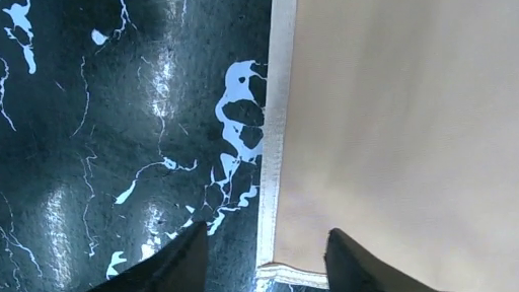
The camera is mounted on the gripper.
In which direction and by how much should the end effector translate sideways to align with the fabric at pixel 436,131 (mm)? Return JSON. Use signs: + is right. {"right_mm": 67}
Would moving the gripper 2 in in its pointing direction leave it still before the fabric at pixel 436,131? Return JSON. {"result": false}
